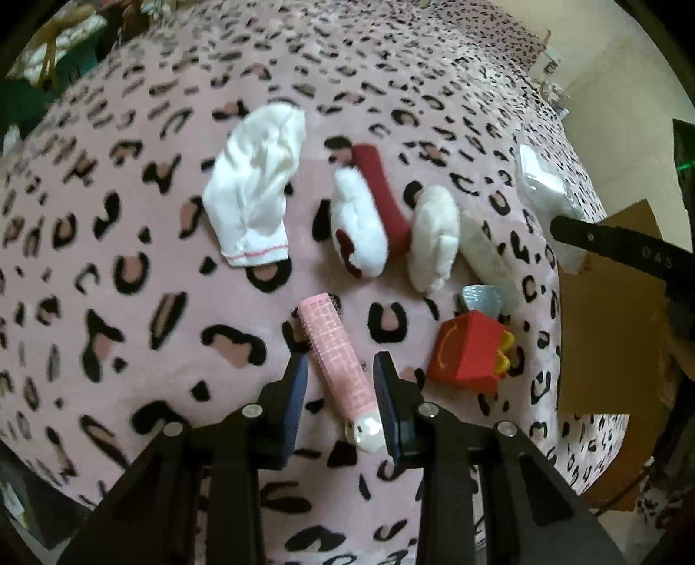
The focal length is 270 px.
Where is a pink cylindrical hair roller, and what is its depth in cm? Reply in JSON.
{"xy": [336, 354], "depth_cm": 17.0}
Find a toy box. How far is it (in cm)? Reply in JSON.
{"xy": [467, 354], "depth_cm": 16.4}
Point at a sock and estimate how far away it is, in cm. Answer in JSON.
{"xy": [254, 191], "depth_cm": 15.6}
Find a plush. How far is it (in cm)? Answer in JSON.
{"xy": [362, 226], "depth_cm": 17.0}
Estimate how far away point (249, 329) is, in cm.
17.4
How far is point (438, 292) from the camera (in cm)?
22.1
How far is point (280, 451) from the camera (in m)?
0.07
